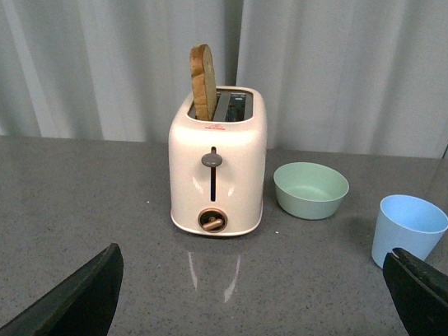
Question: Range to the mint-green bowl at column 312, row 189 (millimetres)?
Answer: 584 mm

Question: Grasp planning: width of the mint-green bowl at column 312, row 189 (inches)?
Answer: 4.5 in

